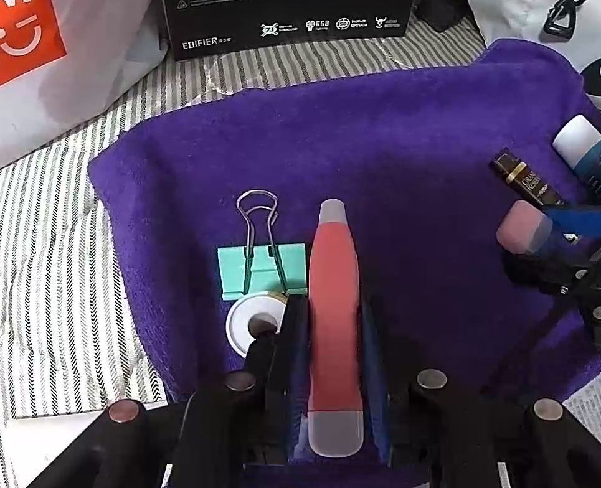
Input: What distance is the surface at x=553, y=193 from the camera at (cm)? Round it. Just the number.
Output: 21
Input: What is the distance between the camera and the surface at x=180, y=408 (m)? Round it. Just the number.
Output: 0.08
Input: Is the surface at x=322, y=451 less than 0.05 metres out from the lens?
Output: no
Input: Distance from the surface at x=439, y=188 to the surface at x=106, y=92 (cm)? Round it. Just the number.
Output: 24
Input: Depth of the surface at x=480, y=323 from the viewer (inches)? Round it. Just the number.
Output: 7
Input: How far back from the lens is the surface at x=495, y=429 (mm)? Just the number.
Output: 68
